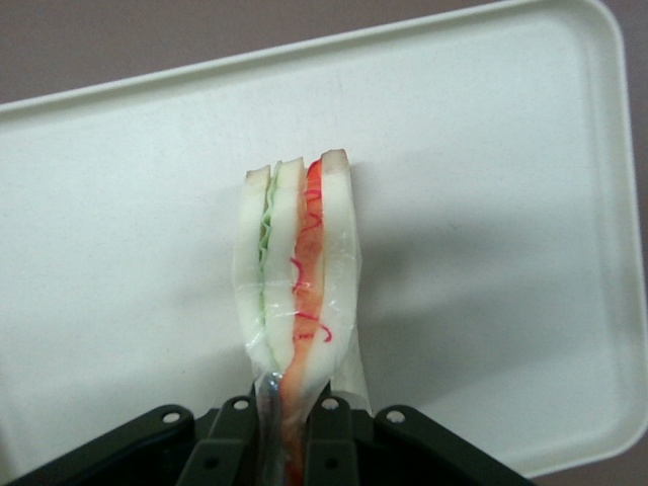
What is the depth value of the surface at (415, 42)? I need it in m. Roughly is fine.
~0.21 m
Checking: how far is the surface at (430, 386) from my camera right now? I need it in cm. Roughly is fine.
~23 cm
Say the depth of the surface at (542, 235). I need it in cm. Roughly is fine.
~23 cm
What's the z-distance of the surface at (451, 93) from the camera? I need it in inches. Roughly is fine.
~8 in
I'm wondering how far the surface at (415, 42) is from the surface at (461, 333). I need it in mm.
~166 mm
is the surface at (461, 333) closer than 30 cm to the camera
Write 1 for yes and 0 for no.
1
